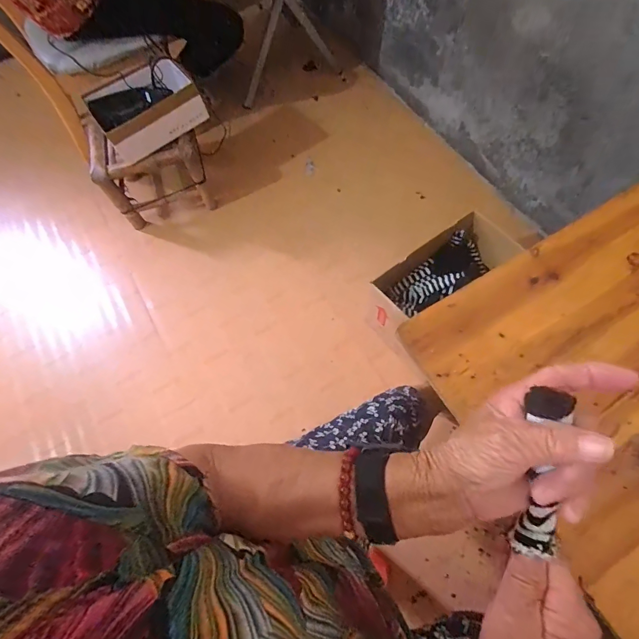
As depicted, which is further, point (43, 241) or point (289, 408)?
point (43, 241)

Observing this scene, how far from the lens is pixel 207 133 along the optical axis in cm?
130.2

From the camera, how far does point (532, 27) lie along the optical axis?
0.911m

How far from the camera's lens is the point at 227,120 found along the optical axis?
135.8cm

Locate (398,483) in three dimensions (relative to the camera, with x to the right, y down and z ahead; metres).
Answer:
(0.056, 0.115, 0.264)

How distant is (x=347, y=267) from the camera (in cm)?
116.7

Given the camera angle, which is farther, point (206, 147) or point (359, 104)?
point (359, 104)

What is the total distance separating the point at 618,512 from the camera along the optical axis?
497mm

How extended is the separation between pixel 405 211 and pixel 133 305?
908mm

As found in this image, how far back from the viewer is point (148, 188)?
4.194 feet

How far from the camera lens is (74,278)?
1.520m

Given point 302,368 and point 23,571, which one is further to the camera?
point 302,368

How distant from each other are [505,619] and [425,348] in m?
0.370

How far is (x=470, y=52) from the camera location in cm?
107.4

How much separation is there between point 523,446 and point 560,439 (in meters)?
0.020

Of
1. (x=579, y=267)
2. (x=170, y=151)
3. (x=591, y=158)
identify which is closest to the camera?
(x=579, y=267)

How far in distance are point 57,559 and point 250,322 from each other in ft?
3.216

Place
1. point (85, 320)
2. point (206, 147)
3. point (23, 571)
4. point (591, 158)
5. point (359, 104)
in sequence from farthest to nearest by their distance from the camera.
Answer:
point (85, 320), point (359, 104), point (206, 147), point (591, 158), point (23, 571)

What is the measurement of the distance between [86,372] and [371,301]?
2.812 ft

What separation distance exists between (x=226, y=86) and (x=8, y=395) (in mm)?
1224

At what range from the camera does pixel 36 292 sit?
4.610 ft

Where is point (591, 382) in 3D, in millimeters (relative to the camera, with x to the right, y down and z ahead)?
(181, 42, 250)

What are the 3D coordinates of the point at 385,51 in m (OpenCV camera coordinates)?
(0.226, -0.921, 1.294)
